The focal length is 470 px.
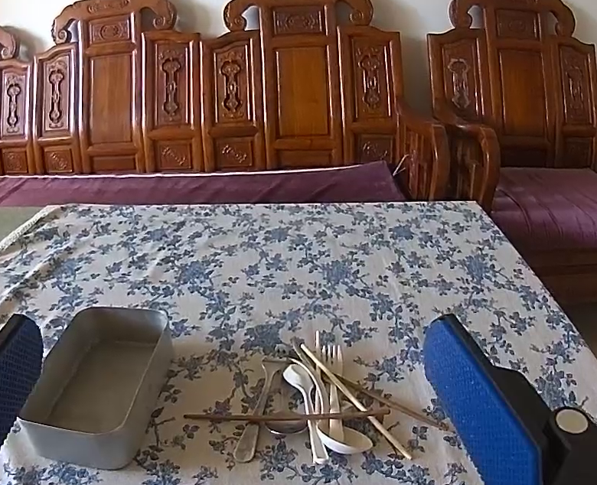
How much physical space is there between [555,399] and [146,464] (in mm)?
436

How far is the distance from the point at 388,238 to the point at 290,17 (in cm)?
102.2

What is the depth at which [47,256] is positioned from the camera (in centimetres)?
78.2

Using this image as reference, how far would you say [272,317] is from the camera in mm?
632

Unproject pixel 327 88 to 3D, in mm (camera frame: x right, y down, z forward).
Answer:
(106, -522, 1551)

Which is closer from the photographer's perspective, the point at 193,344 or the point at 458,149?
the point at 193,344

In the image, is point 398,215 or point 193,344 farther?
point 398,215

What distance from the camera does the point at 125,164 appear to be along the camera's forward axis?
5.373ft

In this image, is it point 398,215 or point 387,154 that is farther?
point 387,154

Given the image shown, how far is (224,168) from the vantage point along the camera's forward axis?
5.344 ft

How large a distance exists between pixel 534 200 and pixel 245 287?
2.937 feet

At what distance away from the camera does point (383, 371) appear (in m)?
0.53

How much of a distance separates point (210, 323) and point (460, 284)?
1.230 feet

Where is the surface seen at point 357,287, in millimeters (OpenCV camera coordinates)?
(89, 67, 699)

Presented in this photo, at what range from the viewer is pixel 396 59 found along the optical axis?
59.78 inches

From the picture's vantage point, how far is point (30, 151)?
5.404 ft

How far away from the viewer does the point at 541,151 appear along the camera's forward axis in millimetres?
1539
